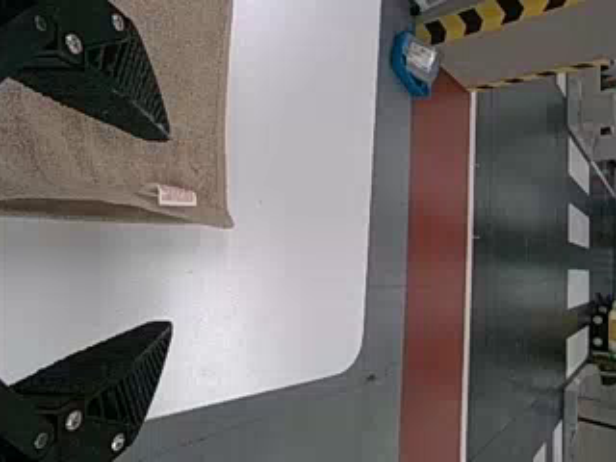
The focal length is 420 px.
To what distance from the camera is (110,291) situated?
10.36 inches

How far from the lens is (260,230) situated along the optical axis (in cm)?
35.4

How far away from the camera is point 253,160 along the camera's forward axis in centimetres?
35.0

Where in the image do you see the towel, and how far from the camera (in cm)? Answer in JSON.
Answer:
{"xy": [195, 124], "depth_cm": 30.1}

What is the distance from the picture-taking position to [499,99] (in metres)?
3.392

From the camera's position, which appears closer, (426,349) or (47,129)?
(47,129)

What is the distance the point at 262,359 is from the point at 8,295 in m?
0.188

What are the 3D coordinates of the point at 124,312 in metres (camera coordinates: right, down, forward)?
(-0.115, 0.052, 0.269)

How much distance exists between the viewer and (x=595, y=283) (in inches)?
308.93

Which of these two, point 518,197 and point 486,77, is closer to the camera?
point 486,77

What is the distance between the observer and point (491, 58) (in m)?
2.354

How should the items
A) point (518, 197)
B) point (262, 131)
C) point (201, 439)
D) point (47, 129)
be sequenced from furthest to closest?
point (518, 197) → point (201, 439) → point (262, 131) → point (47, 129)

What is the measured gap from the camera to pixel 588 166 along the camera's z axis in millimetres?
7226

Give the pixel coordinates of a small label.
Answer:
[176,195]

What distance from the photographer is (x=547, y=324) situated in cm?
471.4

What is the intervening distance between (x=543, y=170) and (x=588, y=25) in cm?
297.2

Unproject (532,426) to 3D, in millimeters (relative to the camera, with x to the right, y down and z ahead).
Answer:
(2316, 2018, 4170)

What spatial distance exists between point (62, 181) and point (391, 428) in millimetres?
2152

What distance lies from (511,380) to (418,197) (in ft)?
7.642
